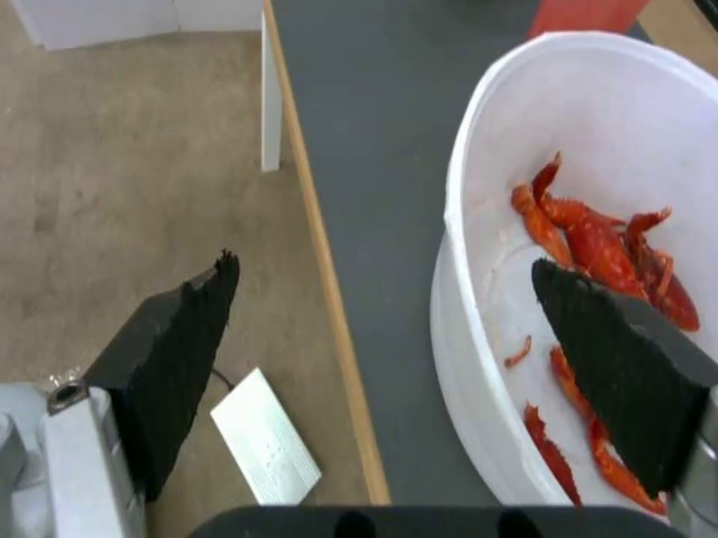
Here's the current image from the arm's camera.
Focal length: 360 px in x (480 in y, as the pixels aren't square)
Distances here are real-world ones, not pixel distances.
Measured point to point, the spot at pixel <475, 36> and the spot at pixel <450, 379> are 25.3 centimeters apart.
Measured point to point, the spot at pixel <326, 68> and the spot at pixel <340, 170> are 7.6 centimeters apart.
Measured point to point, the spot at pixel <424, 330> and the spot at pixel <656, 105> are 17.9 centimeters apart.
